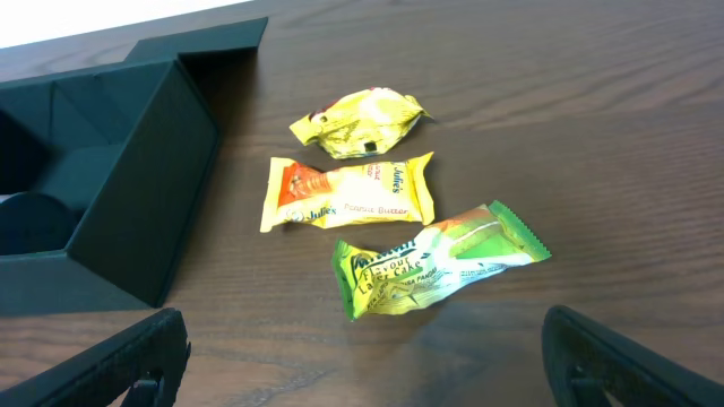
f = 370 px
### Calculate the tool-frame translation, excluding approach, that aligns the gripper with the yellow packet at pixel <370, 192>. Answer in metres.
To line the gripper up with the yellow packet at pixel <370, 192> in its own frame, it should move 0.007 m right and 0.028 m down.

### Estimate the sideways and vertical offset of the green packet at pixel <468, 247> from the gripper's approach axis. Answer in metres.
The in-plane displacement from the gripper axis to the green packet at pixel <468, 247> amounts to 0.062 m right and 0.039 m down.

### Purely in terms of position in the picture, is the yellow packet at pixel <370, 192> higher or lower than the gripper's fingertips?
In the picture, the yellow packet at pixel <370, 192> appears higher than the gripper's fingertips.

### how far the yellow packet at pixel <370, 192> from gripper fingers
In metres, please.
About 0.163 m from the yellow packet at pixel <370, 192>.

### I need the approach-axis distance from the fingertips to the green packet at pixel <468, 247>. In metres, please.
Looks like 0.108 m.

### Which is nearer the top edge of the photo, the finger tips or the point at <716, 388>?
The finger tips are nearer the top of the photo than the point at <716, 388>.

